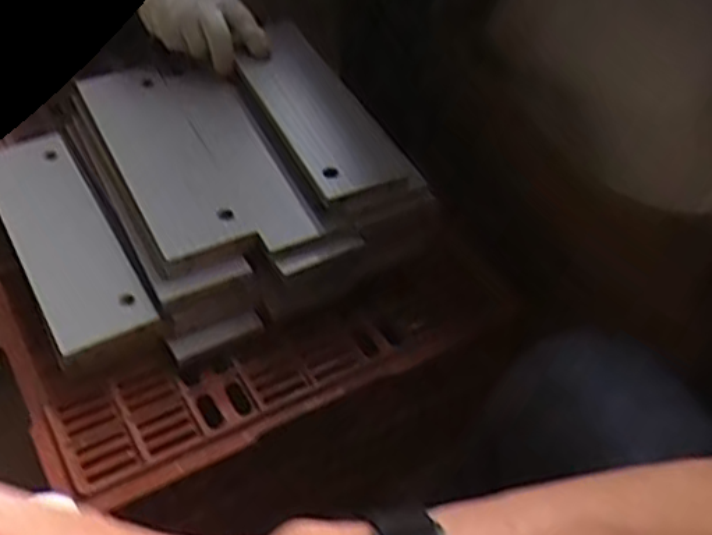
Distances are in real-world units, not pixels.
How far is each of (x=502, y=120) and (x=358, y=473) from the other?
37.7 centimetres

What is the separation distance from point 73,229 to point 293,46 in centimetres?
27.8

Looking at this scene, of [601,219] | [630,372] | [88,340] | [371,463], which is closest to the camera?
[630,372]

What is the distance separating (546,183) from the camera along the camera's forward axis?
0.77 m

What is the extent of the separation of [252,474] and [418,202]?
0.31 meters

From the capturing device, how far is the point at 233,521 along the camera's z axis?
2.564 ft

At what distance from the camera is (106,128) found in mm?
740

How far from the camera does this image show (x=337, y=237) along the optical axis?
689 mm

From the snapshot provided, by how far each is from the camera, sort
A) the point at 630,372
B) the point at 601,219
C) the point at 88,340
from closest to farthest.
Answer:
the point at 630,372
the point at 88,340
the point at 601,219

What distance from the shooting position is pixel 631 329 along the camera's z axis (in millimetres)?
755

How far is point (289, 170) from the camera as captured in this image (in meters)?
0.70

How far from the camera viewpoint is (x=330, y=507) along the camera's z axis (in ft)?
2.60

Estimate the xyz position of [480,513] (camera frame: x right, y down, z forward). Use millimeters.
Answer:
(48, 96, 311)

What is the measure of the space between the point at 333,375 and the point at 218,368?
0.10m

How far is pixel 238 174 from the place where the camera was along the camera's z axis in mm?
703

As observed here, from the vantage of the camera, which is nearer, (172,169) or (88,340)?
(88,340)

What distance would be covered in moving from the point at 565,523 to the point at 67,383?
0.48 metres

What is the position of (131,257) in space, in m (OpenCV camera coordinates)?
(-0.194, -0.009, 0.693)

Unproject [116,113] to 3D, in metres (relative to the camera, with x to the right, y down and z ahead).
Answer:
(-0.224, -0.144, 0.750)

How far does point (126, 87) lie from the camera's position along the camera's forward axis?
30.31 inches

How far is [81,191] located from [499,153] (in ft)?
1.36

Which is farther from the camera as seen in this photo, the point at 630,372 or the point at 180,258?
the point at 180,258
